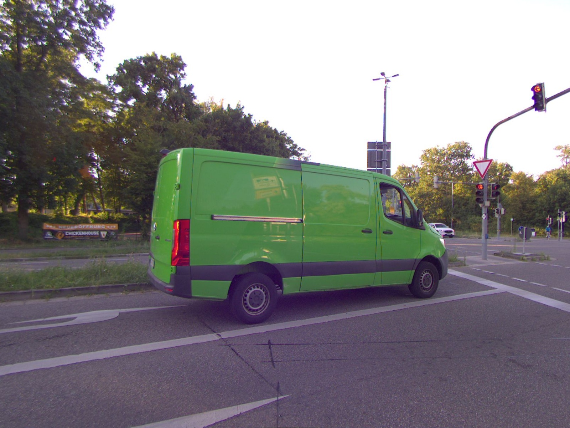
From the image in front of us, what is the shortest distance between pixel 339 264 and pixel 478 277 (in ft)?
17.3

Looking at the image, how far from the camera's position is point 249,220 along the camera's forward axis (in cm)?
489

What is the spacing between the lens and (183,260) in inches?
176

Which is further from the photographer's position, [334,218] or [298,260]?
[334,218]

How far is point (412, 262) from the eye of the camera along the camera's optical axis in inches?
257

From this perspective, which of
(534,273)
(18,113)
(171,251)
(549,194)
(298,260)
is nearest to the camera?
(171,251)

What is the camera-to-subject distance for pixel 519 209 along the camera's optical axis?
61.9 m

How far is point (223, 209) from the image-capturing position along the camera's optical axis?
4.74 metres

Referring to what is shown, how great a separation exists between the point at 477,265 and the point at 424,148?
240ft

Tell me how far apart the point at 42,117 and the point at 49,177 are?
3.41m

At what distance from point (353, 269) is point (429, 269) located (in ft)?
6.69

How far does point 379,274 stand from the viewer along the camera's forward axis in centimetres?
614

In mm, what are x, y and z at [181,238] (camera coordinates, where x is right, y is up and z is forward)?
(-1304, -297, 4456)

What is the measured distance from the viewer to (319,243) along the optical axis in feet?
17.9

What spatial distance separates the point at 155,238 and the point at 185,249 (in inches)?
27.9

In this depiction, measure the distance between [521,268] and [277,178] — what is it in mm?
9742

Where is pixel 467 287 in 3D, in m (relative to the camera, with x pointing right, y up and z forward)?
(3.98, -1.54, 7.55)

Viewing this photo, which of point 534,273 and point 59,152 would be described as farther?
point 59,152

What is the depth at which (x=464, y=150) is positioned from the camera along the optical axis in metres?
75.0

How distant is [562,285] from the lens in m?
7.98

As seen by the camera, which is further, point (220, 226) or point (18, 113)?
point (18, 113)

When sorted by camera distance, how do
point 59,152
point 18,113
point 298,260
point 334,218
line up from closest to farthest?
point 298,260, point 334,218, point 18,113, point 59,152

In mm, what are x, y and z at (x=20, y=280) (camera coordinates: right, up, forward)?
(-4730, -1143, 6365)
